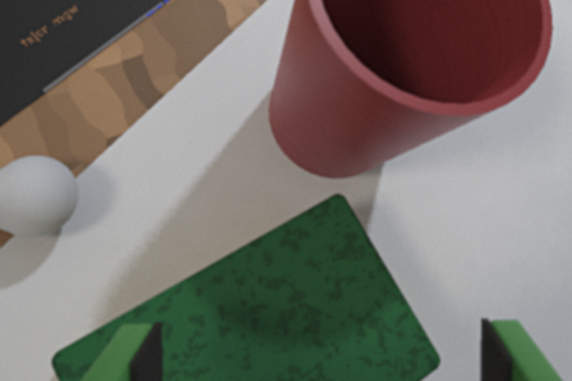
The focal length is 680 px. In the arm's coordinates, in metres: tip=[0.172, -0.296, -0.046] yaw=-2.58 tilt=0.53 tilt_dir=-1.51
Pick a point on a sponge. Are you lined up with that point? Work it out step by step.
Sponge: at (278, 334)
Where the gripper would land: (280, 360)
Offset right in the picture ≈ -0.001 m
Offset up in the picture ≈ 0.006 m
Picture right, in the arm's axes = (cos(yaw), sin(yaw)) = (cos(-2.58), sin(-2.58)) = (-0.846, -0.533)
Picture up, in the arm's axes = (-sin(yaw), cos(yaw)) = (0.533, -0.846)
Move = offset right × picture right + offset up × picture up = -0.001 × (-0.846, -0.533) + 0.006 × (0.533, -0.846) = (0.004, -0.005) m
Goal = tip + move = (0.172, -0.296) + (0.004, -0.005) = (0.176, -0.301) m
Length of the move = √(0.004² + (-0.005)²) = 0.006 m
Lined up (within 0.02 m)? 0.006 < 0.02, so yes
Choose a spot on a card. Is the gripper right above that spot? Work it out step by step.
Card: at (26, 15)
Where the gripper would land: (280, 360)
Offset right in the picture ≈ -0.083 m
Offset up in the picture ≈ 0.111 m
Picture right, in the arm's axes = (cos(yaw), sin(yaw)) = (cos(-2.58), sin(-2.58)) = (-0.846, -0.533)
Picture up, in the arm's axes = (-sin(yaw), cos(yaw)) = (0.533, -0.846)
Move = offset right × picture right + offset up × picture up = -0.083 × (-0.846, -0.533) + 0.111 × (0.533, -0.846) = (0.129, -0.050) m
Goal = tip + move = (0.172, -0.296) + (0.129, -0.050) = (0.301, -0.346) m
Length of the move = √(0.129² + (-0.050)²) = 0.138 m
Lined up (within 0.02 m)? 0.138 ≥ 0.02, so no
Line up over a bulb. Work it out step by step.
Bulb: at (10, 198)
Where the gripper would land: (280, 360)
Offset right in the picture ≈ -0.074 m
Offset up in the picture ≈ 0.042 m
Picture right, in the arm's axes = (cos(yaw), sin(yaw)) = (cos(-2.58), sin(-2.58)) = (-0.846, -0.533)
Picture up, in the arm's axes = (-sin(yaw), cos(yaw)) = (0.533, -0.846)
Move = offset right × picture right + offset up × picture up = -0.074 × (-0.846, -0.533) + 0.042 × (0.533, -0.846) = (0.085, 0.004) m
Goal = tip + move = (0.172, -0.296) + (0.085, 0.004) = (0.257, -0.292) m
Length of the move = √(0.085² + 0.004²) = 0.085 m
Lined up already (within 0.02 m)? 0.085 ≥ 0.02, so no
